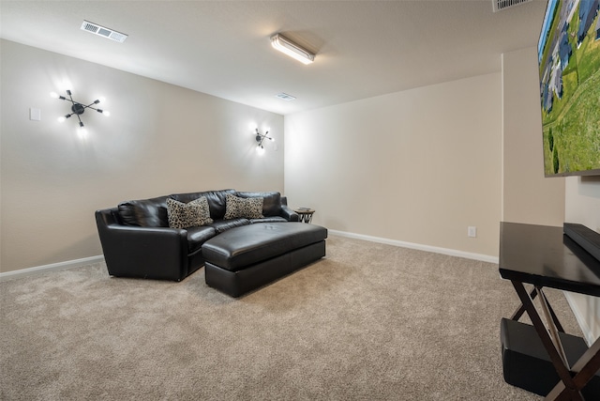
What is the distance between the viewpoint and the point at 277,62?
10.1 ft

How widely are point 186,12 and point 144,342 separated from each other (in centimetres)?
257

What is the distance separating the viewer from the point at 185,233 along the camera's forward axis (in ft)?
8.91

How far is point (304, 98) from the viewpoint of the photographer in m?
4.46

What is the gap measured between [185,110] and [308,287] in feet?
10.9

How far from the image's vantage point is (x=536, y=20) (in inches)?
86.8

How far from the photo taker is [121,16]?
7.27 feet

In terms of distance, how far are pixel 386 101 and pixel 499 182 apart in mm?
2014

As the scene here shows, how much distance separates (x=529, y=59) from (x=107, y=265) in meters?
5.00

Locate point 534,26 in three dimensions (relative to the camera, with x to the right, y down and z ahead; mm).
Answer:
(2112, -1559, 2301)

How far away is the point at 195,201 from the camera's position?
3.63 meters

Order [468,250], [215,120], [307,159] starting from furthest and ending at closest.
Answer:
[307,159] → [215,120] → [468,250]

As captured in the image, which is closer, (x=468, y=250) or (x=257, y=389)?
(x=257, y=389)

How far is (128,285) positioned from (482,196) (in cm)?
438

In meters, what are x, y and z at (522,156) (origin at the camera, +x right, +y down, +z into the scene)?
(2.37, -0.47, 2.73)

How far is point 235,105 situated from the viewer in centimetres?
477

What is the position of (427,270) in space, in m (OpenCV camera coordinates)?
(1.50, 0.83, 3.03)

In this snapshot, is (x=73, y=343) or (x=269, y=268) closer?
(x=73, y=343)

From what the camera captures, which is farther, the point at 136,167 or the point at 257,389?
the point at 136,167

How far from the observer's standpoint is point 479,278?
9.11ft

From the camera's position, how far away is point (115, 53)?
290cm

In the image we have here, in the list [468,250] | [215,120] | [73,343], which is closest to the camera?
[73,343]

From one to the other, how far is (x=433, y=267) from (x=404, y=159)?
1749mm
